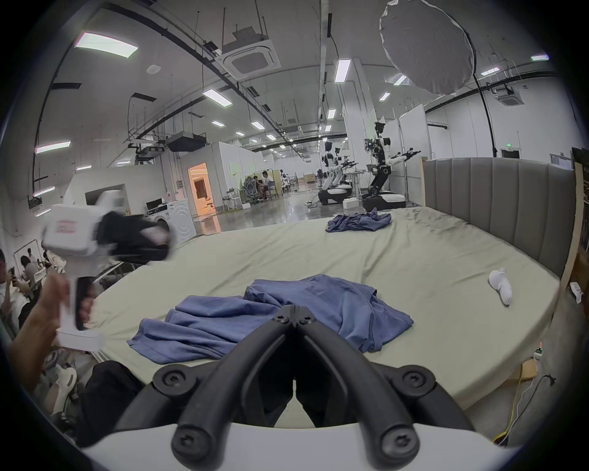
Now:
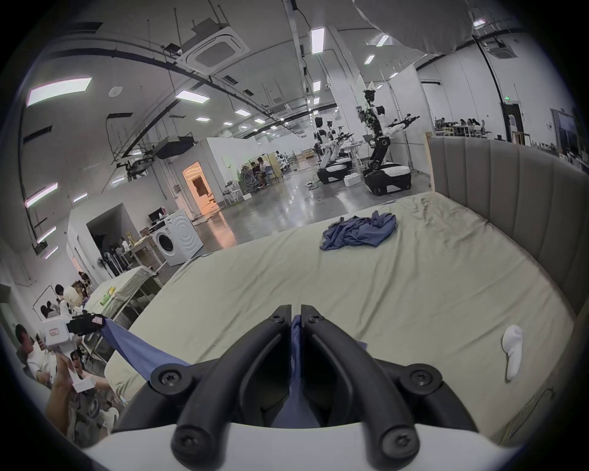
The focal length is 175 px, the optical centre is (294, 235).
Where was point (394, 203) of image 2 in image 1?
[390, 211]
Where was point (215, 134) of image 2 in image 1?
[226, 141]
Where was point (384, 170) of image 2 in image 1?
[381, 196]
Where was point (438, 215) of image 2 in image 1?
[427, 218]
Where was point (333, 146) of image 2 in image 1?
[337, 171]
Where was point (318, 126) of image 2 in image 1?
[327, 150]
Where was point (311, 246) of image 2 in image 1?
[316, 230]
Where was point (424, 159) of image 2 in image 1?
[419, 191]
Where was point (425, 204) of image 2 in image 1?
[416, 212]
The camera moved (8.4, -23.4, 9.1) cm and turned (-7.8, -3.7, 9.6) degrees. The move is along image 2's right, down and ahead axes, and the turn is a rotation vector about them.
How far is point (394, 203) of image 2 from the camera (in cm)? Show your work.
In image 1: (390, 211)
Lens distortion: too large to triangulate
Depth ~ 90.6 cm
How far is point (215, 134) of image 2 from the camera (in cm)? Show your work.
In image 1: (226, 141)
Lens distortion: too large to triangulate
Depth ~ 652.4 cm
